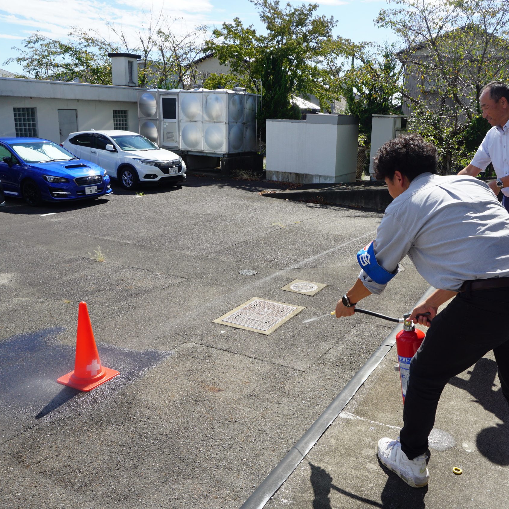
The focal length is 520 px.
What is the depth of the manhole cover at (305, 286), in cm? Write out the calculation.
Endpoints: (290, 287), (317, 287)
Actual size ≈ 35.1 cm
Size in pixels = 317 - 290 = 27 px
Distance from the camera = focal length * actual size / size in pixels = 520 * 35.1 / 27 = 676.0 cm
